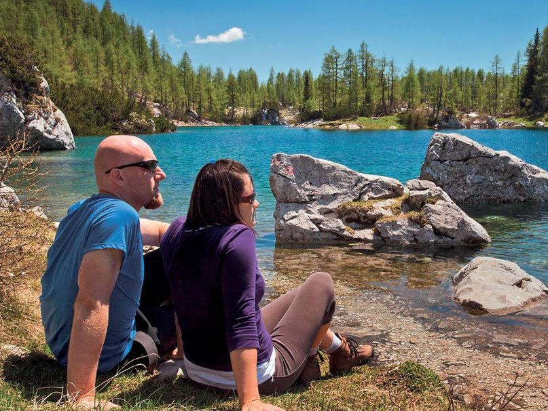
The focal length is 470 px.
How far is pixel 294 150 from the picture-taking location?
5123 cm

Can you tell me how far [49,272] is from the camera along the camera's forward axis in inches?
143

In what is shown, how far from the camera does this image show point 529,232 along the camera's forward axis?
46.9 ft

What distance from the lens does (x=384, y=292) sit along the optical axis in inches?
343

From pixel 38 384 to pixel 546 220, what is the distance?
16.3m

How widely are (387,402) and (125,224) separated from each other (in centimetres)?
266

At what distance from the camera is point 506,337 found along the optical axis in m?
6.45

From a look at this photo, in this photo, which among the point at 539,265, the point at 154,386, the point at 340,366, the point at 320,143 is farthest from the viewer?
the point at 320,143

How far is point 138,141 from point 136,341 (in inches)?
67.9

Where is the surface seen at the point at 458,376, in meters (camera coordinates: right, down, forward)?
(2.02, 1.88, 5.25)

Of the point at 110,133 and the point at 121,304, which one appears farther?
the point at 110,133

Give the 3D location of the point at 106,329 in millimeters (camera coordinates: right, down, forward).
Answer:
(-1213, 905, 3447)

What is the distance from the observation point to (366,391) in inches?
169

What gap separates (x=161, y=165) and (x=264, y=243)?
75.7 ft

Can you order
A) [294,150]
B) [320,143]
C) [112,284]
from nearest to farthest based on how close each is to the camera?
[112,284], [294,150], [320,143]

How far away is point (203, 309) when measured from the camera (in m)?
3.41

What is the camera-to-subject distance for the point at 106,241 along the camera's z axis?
3.10 meters

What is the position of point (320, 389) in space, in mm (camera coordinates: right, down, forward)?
(412, 1643, 4247)

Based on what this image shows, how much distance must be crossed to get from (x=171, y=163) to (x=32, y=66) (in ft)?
56.0

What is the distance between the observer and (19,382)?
3632 mm

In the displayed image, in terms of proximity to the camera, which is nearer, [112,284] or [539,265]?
[112,284]

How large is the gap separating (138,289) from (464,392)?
344 cm

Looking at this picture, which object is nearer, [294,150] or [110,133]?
[294,150]
